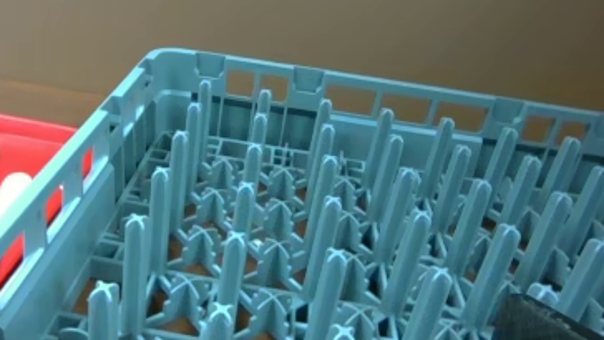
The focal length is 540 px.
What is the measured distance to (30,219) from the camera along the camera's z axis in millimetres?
261

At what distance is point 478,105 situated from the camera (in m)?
0.52

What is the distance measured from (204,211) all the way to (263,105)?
5.28 inches

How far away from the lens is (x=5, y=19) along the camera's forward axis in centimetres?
57.6

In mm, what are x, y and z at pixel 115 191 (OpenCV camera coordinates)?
(-138, 16, 387)

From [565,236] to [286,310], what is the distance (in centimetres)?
27.1

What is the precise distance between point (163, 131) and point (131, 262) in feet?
0.83

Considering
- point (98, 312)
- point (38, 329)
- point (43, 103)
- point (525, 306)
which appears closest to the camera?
point (525, 306)

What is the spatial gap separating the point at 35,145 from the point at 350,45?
345 millimetres

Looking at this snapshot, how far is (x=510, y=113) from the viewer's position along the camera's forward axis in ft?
1.74

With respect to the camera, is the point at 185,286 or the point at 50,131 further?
the point at 50,131

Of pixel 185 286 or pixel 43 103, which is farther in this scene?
pixel 43 103

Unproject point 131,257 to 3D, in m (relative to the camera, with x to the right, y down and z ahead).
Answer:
(-0.089, 0.046, 0.279)

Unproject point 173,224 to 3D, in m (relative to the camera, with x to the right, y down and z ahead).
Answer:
(-0.095, 0.040, 0.392)

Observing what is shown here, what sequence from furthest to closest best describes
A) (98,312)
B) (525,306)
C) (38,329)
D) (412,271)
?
1. (412,271)
2. (38,329)
3. (98,312)
4. (525,306)

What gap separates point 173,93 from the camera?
50.9 cm

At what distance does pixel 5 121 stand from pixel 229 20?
0.842 ft

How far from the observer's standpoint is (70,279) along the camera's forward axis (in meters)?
0.32

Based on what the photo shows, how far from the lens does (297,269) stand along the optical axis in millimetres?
397

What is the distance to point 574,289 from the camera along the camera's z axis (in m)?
0.38

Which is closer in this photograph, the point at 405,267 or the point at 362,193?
the point at 405,267

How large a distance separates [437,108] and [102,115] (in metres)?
0.32

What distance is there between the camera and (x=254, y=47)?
0.60 metres
